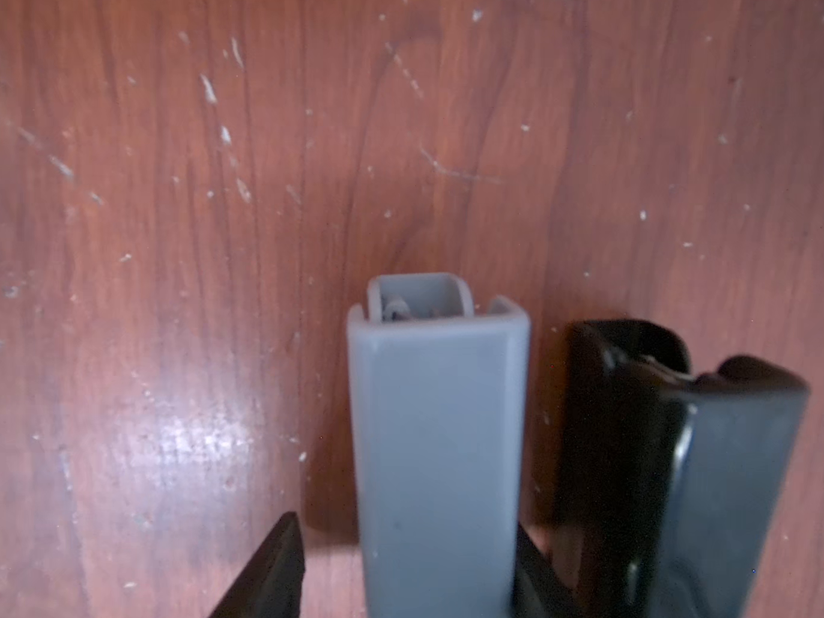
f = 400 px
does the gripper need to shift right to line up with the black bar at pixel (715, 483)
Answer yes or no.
Yes
